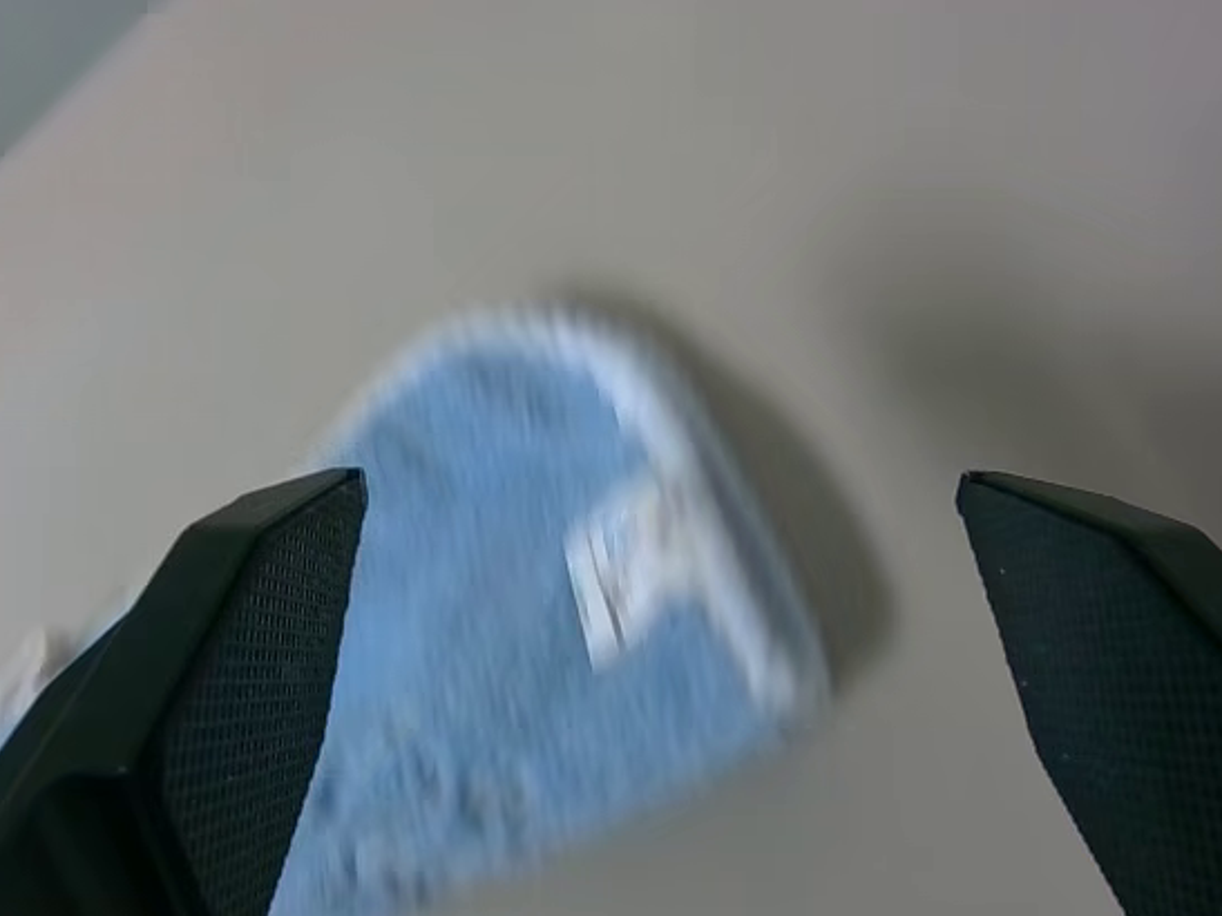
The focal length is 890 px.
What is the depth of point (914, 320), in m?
0.158
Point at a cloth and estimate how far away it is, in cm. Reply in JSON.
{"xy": [579, 635], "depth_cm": 16.8}
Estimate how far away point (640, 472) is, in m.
0.170
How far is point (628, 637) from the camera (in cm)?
16.0
